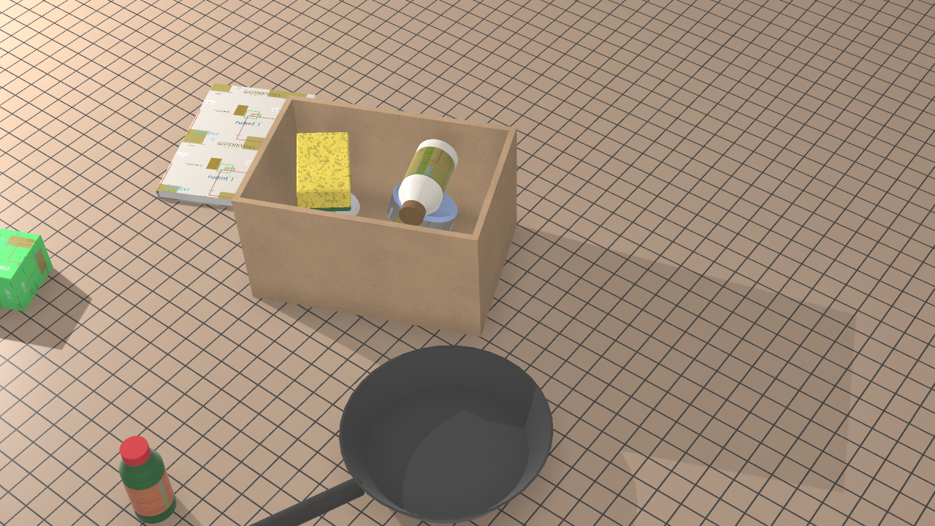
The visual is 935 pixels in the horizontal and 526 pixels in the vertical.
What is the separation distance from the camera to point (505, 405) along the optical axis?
1.529m

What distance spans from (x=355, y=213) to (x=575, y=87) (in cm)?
42.3

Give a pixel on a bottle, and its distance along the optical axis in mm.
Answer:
(146,481), 1382 mm

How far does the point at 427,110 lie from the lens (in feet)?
6.251

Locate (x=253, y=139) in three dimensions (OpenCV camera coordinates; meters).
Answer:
(-0.303, -0.176, 1.850)

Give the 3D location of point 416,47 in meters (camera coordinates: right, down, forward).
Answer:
(-0.079, -0.331, 2.009)

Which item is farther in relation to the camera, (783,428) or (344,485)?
(783,428)

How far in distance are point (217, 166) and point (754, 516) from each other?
870 millimetres

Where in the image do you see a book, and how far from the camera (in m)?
(221, 144), 1.845 m

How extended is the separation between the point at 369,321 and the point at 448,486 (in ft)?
0.878

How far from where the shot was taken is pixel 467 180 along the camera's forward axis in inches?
66.62

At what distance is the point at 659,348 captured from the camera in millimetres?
1586

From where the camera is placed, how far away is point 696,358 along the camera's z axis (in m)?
1.573

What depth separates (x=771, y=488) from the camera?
1444 millimetres

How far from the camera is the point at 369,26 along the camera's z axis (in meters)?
2.049

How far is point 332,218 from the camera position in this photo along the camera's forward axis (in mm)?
1518

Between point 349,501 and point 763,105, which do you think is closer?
point 349,501

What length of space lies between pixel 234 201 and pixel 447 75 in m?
0.529

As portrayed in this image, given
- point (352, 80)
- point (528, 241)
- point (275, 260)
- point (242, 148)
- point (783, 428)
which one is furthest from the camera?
point (352, 80)
